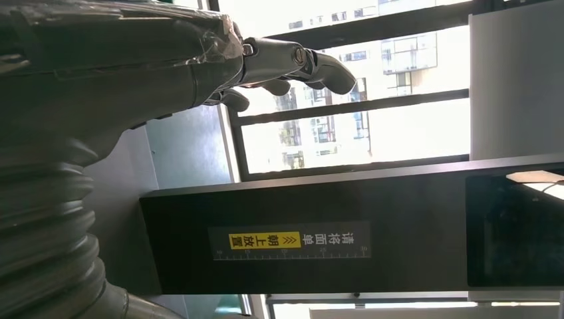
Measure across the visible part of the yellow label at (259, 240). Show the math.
True size ~ 9.3 cm
Edge pixels: (229, 241), (300, 239)
Apparent size = sqrt((300 - 229)**2 + (241 - 239)**2) = 71 px
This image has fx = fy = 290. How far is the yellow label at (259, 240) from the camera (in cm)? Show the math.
Depth = focal length * true size / apparent size = 290 * 9.3 / 71 = 38.0 cm
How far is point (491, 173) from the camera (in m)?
0.313
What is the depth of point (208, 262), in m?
0.389
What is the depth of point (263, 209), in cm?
36.0
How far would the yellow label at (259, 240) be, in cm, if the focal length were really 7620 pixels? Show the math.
Depth = focal length * true size / apparent size = 7620 * 9.3 / 71 = 998.1 cm
